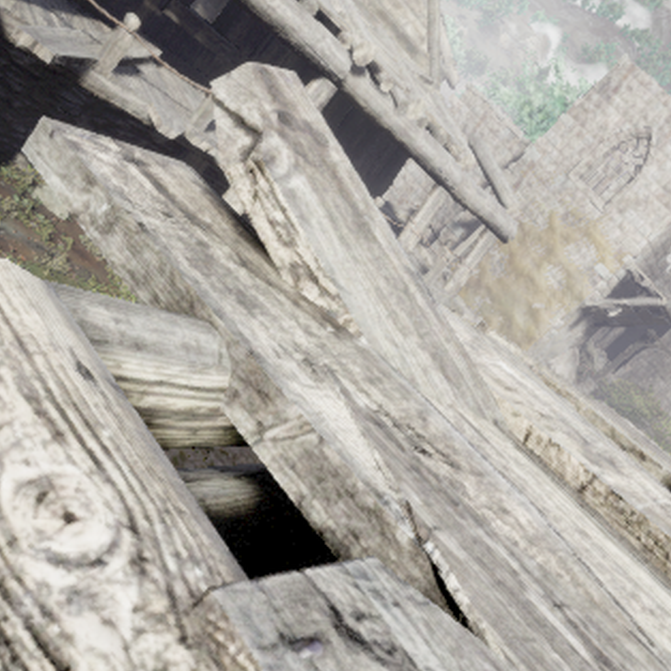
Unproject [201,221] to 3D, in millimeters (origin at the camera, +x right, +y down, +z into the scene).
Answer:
(-361, -322, 1996)

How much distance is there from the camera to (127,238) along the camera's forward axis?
1755mm

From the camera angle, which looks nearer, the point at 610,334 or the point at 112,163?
the point at 112,163

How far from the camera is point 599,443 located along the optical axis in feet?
7.55

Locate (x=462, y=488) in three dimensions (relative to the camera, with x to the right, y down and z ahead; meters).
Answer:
(0.28, 0.33, 1.43)

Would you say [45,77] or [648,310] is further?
[648,310]

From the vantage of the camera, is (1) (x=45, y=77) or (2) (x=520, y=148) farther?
(2) (x=520, y=148)

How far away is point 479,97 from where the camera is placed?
28.7 metres

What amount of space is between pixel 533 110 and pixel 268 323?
3384cm

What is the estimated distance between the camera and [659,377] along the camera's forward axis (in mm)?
44026

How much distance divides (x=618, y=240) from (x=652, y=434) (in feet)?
56.5

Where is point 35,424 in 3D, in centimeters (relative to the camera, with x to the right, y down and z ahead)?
(-35, 10, 87)

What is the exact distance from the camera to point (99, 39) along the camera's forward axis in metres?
9.87

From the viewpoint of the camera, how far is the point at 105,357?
126cm

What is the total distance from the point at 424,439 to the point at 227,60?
475 inches

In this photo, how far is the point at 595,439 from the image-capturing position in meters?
2.32

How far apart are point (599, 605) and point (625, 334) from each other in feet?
159

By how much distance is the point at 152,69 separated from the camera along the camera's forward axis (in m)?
10.9

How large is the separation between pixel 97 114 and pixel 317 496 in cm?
1207

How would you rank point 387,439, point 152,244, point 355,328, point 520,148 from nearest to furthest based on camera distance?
1. point 387,439
2. point 152,244
3. point 355,328
4. point 520,148

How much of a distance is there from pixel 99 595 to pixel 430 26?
49.6 ft

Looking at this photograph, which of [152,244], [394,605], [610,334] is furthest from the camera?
[610,334]

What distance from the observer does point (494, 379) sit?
234 centimetres
